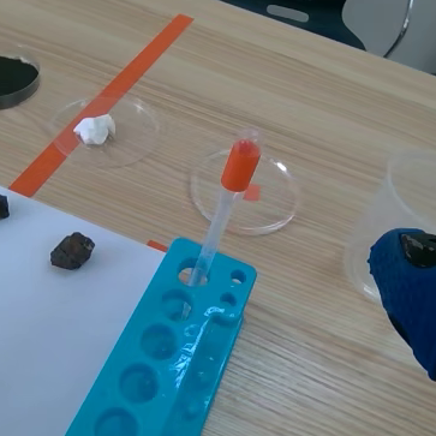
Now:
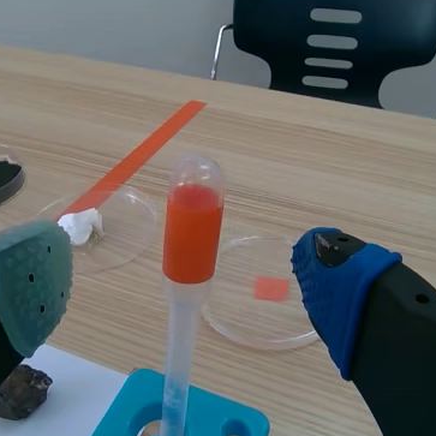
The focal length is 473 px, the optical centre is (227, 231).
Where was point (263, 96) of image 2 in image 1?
[243, 17]
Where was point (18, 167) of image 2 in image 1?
[32, 67]
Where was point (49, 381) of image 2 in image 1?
[93, 245]
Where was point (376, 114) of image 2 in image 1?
[338, 48]
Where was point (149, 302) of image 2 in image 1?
[156, 194]
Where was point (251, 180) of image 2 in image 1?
[232, 100]
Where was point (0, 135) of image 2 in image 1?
[8, 31]
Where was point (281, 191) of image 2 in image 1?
[256, 113]
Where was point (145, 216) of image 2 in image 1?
[148, 124]
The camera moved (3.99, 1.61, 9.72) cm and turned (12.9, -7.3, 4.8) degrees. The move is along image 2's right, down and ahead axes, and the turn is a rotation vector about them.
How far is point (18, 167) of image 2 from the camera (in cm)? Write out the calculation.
Same point in image 1: (32, 67)
Lens distortion: small
With the camera's turn undone = (32, 67) rotated by (-12.9, 7.3, -4.8) degrees = (99, 197)
Disparity in x = 99 - 18 = 81 px
Pixels from centre = 99 - 227 = -128 px
Depth = (focal length × move right - pixels from centre × move ahead) / disparity = (473 × 3.99 - (-128) × 9.72) / 81 = (1887.27 - (-1244.16)) / 81 = 3131.43 / 81 = 38.7 cm
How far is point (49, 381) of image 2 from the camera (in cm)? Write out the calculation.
Same point in image 1: (93, 245)
Lens distortion: small
With the camera's turn undone = (93, 245) rotated by (-12.9, 7.3, -4.8) degrees = (159, 361)
Disparity in x = 159 - 49 = 110 px
Pixels from centre = 159 - 227 = -68 px
Depth = (focal length × move right - pixels from centre × move ahead) / disparity = (473 × 3.99 - (-68) × 9.72) / 110 = (1887.27 - (-660.96)) / 110 = 2548.23 / 110 = 23.2 cm
